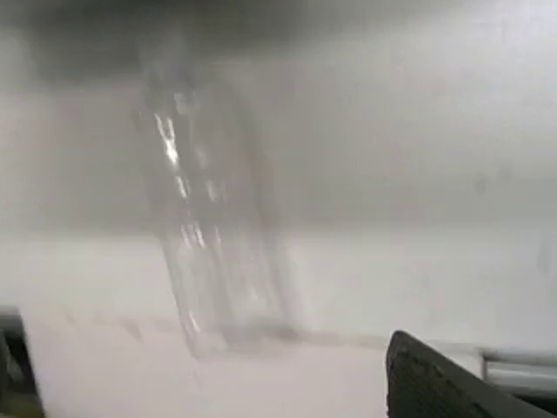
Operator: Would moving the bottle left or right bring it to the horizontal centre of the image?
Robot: right
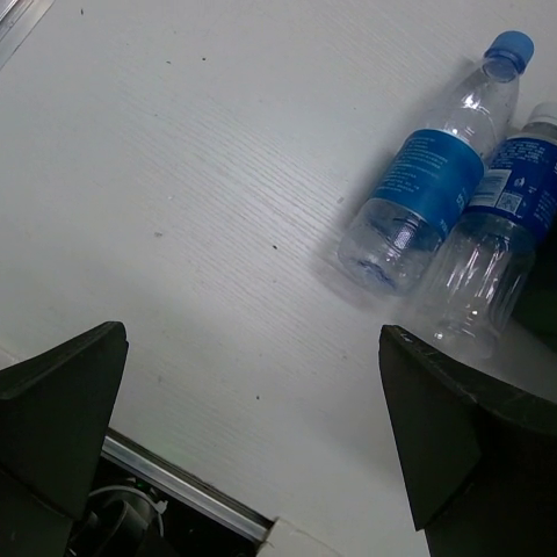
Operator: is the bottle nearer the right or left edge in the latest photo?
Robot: right
